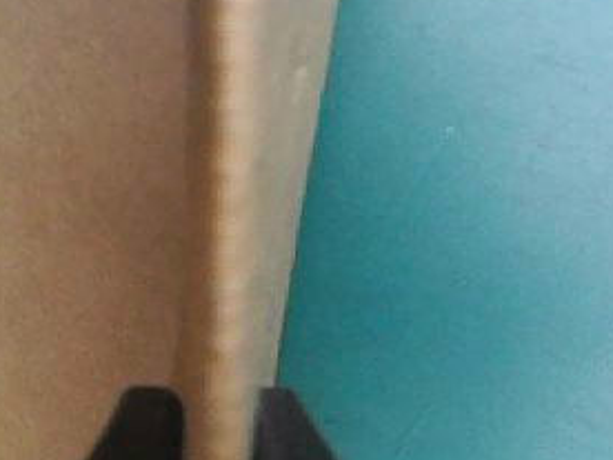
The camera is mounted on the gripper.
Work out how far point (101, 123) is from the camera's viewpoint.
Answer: 164 millimetres
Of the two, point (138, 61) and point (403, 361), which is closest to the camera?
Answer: point (138, 61)
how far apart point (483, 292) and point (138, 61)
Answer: 74 millimetres
